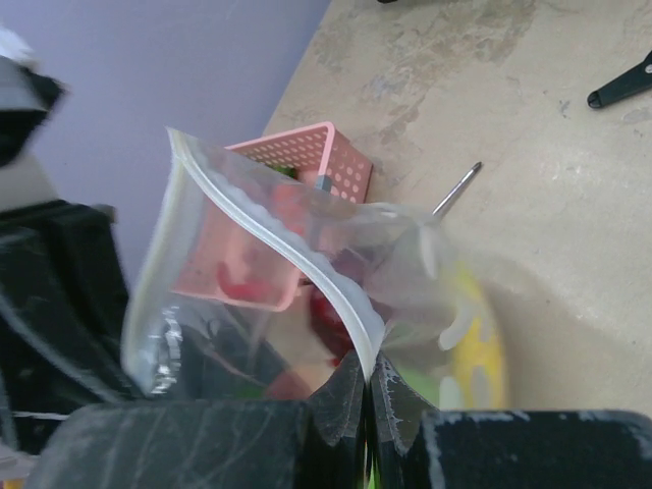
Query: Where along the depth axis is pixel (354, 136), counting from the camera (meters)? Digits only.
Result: 0.580
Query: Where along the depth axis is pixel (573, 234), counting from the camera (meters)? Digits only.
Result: 0.342
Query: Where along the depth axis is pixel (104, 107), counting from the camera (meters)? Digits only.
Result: 0.640
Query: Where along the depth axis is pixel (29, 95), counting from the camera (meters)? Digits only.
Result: 0.169
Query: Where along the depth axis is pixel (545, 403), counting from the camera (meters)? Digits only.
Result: 0.319
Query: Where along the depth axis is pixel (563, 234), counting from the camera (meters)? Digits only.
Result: 0.347
